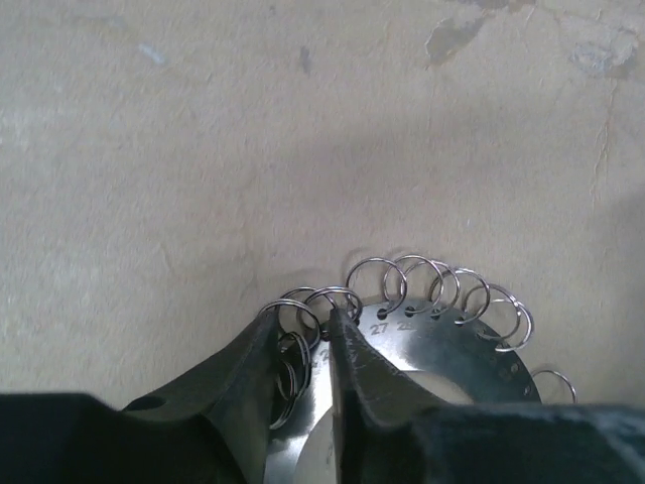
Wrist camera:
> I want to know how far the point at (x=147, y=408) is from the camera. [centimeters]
6.8 cm.
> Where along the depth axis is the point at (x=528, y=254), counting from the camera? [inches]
7.4 in.
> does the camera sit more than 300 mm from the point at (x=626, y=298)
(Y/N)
N.
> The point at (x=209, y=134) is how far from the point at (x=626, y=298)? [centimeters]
20.3 cm.
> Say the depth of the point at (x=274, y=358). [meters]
0.134 m.
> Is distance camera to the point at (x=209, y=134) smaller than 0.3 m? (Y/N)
Y.
